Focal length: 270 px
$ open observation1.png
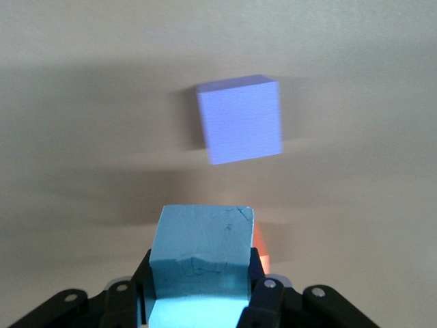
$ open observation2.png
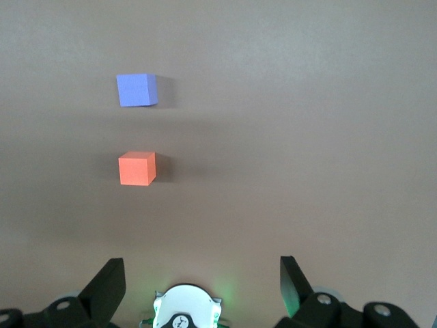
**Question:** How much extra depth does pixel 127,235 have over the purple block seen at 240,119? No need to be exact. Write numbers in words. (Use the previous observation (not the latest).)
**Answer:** Eleven centimetres

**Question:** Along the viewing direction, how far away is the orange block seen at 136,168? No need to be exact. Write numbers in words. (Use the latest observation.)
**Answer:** Fifty-seven centimetres

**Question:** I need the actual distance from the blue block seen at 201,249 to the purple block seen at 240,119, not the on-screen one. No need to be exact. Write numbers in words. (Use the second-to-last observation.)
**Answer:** Eleven centimetres

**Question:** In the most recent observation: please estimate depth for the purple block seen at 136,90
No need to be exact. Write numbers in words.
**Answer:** Fifty-two centimetres

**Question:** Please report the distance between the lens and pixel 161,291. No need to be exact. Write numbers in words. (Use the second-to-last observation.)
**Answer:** Fourteen centimetres

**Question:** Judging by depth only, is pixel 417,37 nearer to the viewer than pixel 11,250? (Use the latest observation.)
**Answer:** Yep

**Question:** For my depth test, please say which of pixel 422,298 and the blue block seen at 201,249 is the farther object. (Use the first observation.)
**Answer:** Pixel 422,298

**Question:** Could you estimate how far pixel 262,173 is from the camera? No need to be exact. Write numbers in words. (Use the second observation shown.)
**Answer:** Sixty-two centimetres

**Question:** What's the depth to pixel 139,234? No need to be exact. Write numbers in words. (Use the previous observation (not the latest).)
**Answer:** Thirty-two centimetres

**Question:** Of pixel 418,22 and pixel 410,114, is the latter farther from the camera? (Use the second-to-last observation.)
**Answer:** Yep

